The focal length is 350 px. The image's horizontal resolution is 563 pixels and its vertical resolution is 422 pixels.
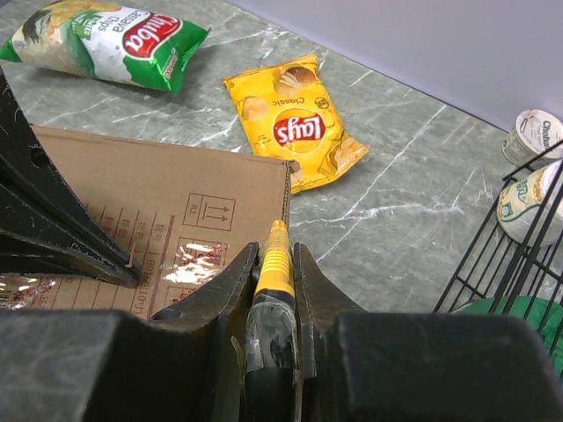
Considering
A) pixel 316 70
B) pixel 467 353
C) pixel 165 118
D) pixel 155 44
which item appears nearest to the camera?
pixel 467 353

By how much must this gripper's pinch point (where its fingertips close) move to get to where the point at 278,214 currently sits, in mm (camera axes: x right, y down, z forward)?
(-1, -15, 76)

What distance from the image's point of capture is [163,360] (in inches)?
1.75

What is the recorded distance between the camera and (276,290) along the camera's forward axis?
9.2 cm

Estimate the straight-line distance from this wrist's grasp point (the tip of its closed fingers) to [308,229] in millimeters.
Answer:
357

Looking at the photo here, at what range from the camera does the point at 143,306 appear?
19.5 cm

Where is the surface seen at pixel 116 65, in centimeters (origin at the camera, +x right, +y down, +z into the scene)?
(-24.9, -20.9, 49.8)

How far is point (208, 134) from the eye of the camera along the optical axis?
550 millimetres

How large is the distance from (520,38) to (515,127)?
13.3 cm

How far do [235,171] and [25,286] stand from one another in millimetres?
136

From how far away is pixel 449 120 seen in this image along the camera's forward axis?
0.617m

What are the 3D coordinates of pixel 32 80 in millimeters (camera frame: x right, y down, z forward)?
(-413, -208, 552)

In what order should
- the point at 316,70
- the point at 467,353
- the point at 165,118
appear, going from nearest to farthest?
the point at 467,353 → the point at 165,118 → the point at 316,70

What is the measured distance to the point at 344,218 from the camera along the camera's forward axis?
51.8 centimetres

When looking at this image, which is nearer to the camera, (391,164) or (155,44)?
(155,44)

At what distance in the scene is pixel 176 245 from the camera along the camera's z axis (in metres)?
0.208

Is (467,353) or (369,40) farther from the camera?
(369,40)

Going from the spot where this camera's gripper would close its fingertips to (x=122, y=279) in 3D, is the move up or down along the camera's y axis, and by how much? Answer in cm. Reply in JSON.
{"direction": "down", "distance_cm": 1.9}

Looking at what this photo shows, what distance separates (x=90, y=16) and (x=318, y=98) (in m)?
0.356

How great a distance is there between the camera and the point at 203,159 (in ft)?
0.765

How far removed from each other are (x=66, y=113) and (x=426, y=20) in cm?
58.3

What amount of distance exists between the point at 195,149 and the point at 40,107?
0.456 meters

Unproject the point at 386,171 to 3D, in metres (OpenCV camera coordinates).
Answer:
(0.159, -0.060, 0.558)

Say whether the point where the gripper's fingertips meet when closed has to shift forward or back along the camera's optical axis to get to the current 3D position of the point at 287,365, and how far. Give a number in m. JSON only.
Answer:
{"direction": "back", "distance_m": 0.073}

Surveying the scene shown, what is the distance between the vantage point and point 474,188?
22.24 inches

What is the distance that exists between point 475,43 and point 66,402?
0.653 m

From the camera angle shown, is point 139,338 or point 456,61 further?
point 456,61
